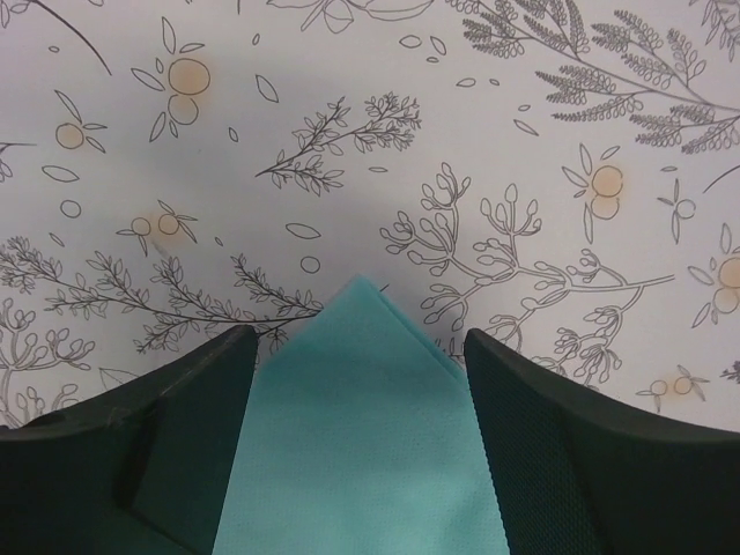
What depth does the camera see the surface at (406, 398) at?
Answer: About 0.159 metres.
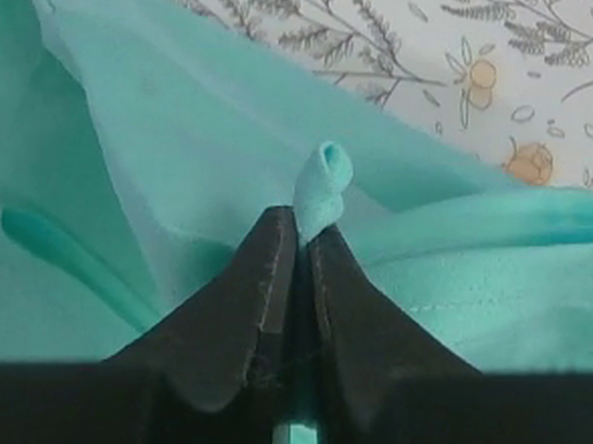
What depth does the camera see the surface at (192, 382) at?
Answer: About 0.075 metres.
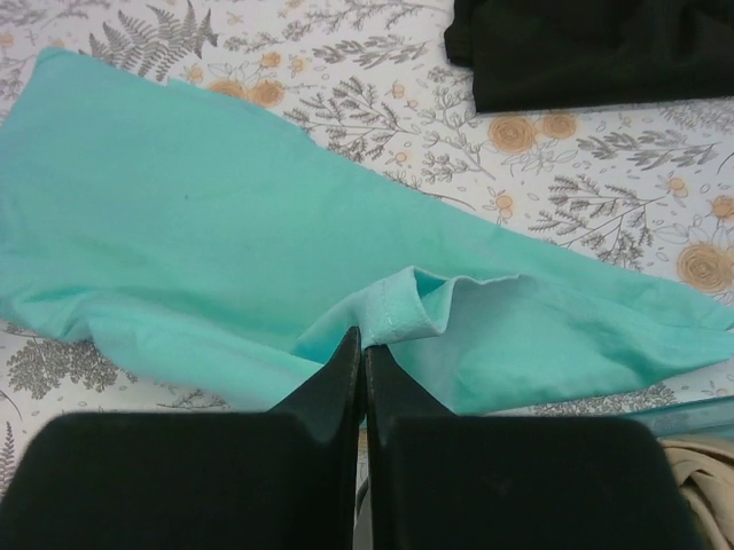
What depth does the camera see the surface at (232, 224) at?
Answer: About 0.368 metres.
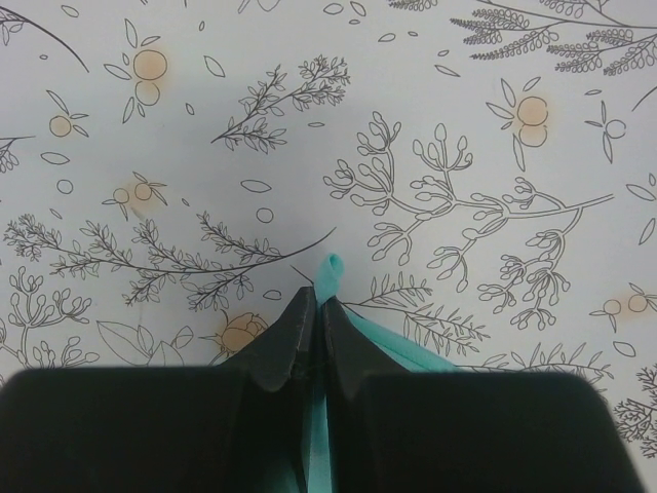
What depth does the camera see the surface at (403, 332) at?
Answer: About 0.152 metres.
